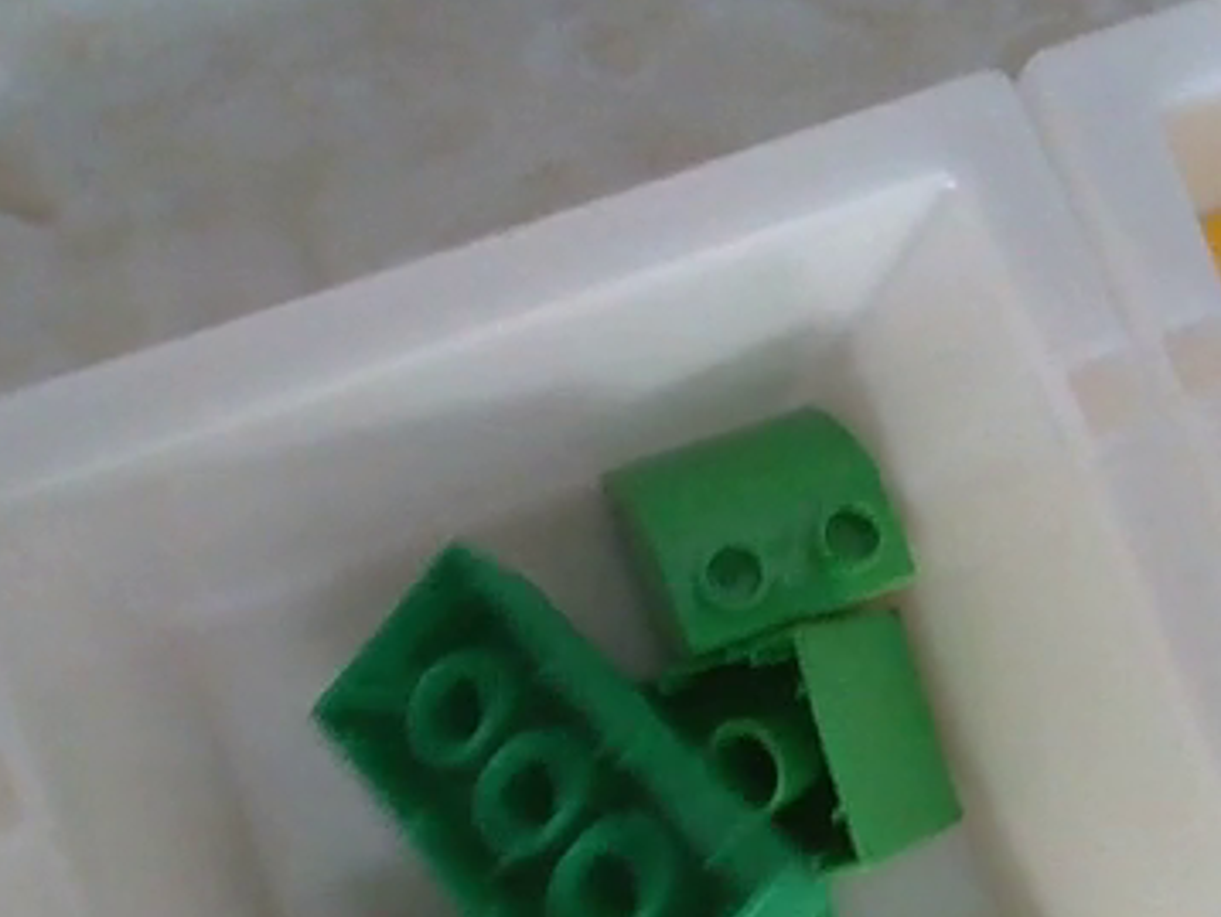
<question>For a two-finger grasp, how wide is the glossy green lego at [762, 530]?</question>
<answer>approx. 3.3cm</answer>
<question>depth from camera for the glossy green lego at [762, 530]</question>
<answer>approx. 17.3cm</answer>
